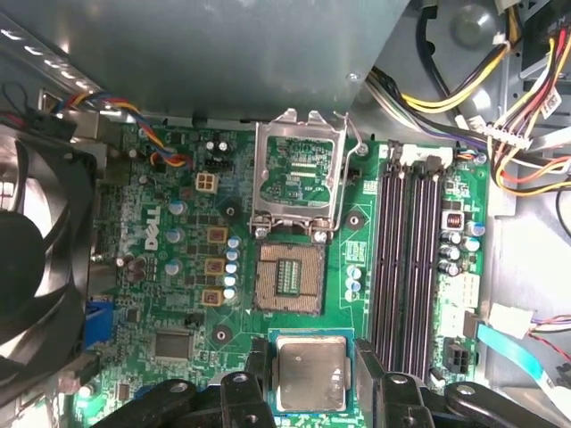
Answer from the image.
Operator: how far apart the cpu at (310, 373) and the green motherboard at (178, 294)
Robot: 9.7 cm.
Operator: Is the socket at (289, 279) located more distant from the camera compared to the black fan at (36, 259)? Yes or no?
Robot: Yes.
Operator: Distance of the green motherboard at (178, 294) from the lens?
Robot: 21.2 cm.
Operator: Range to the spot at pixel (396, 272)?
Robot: 20.9 cm.
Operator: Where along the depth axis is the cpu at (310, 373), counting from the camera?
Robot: 15.4 cm.
